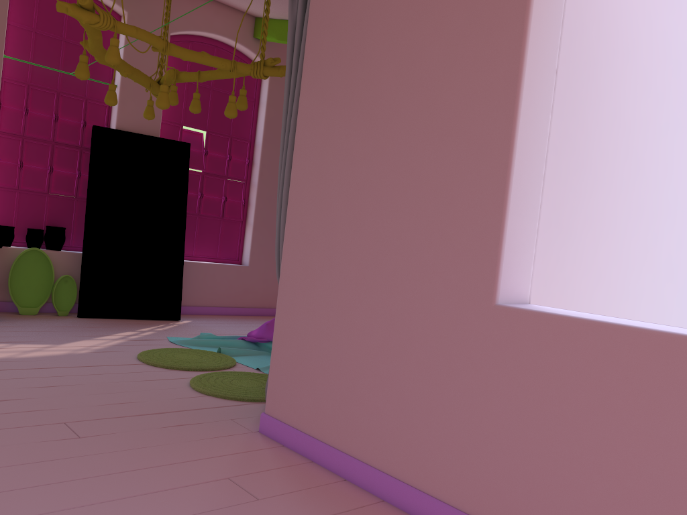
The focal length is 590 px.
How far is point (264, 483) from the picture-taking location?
2.63 meters

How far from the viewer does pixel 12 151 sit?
258 inches

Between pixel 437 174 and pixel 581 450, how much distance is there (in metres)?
1.20

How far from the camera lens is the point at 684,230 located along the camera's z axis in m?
3.65

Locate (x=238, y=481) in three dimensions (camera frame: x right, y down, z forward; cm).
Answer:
(-46, 96, 262)

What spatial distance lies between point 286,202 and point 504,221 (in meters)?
1.47

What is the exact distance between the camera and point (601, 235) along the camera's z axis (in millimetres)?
2938

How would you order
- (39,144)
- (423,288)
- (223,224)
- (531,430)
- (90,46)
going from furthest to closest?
(223,224) → (39,144) → (90,46) → (423,288) → (531,430)

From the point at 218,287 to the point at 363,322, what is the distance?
18.6 feet

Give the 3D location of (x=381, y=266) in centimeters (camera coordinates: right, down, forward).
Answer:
(17, 1, 273)

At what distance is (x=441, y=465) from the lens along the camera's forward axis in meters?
2.40

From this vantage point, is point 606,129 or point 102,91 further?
point 102,91

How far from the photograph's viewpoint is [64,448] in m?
2.78

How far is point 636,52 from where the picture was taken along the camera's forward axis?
3007 mm

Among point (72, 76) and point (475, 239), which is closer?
point (475, 239)

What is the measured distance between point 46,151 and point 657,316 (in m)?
6.39

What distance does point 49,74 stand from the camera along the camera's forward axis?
6740 millimetres

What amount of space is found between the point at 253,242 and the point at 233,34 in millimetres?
2817

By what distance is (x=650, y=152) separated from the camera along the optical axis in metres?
3.22

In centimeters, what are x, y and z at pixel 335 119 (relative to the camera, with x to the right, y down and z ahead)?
(-4, -74, 305)

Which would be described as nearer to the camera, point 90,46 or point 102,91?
point 90,46

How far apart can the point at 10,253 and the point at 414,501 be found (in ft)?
18.7

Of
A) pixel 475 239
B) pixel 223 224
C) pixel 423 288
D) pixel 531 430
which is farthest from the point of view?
pixel 223 224
